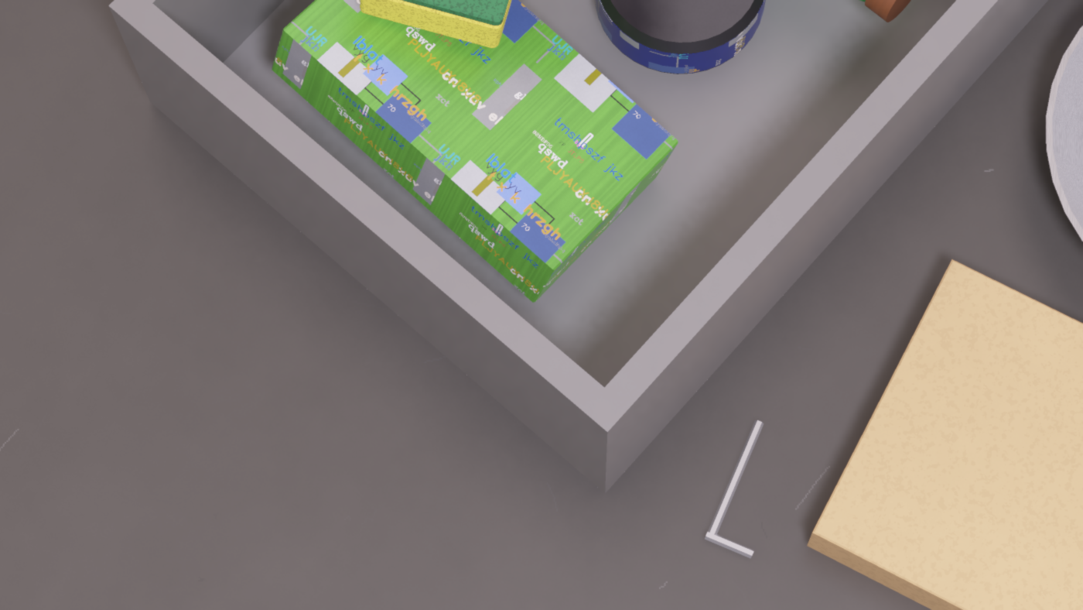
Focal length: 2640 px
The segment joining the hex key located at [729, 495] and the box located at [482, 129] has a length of 0.21 m.
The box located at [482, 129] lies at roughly 1.23 m from the camera.
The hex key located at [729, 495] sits 1.24 m from the camera.
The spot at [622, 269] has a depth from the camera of 1.28 m.
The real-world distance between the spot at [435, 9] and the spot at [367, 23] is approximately 0.04 m.
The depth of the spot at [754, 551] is 1.24 m.
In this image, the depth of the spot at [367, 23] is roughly 1.24 m.
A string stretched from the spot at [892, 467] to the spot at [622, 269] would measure 0.16 m.
